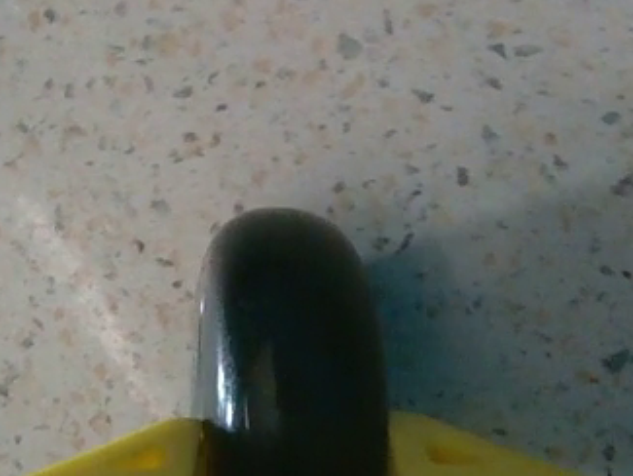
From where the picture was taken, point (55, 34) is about 14 centimetres away.
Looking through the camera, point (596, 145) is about 11 centimetres away.
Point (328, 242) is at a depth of 9 centimetres.
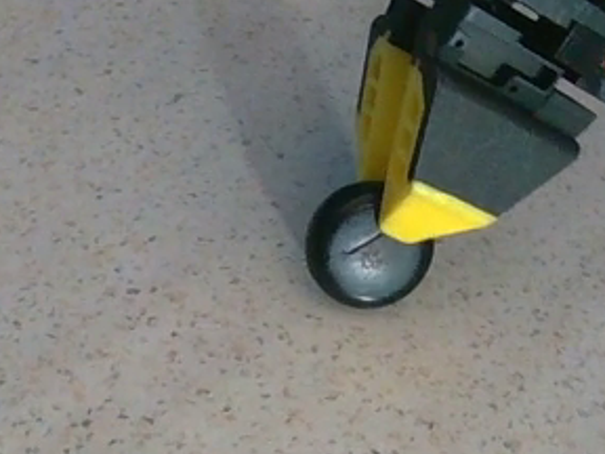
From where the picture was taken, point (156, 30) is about 43 centimetres away.
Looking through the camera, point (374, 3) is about 48 centimetres away.
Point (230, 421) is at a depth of 28 centimetres.
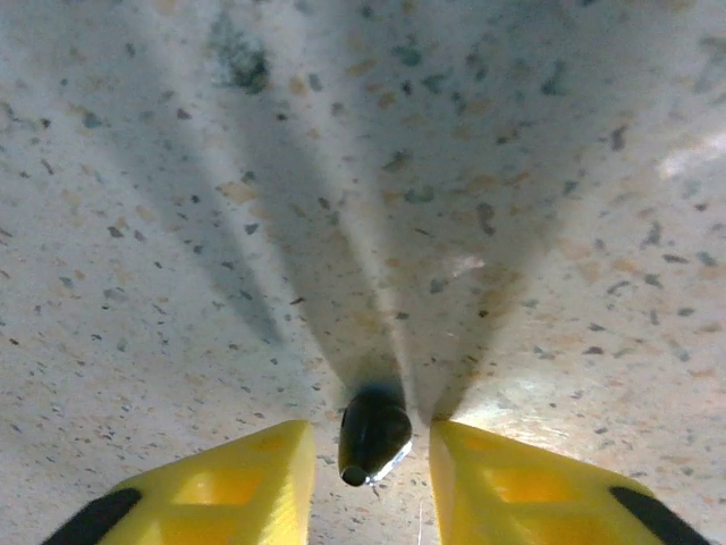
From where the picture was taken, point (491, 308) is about 7 centimetres away.
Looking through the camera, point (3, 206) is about 8 centimetres away.
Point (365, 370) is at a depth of 8 centimetres.
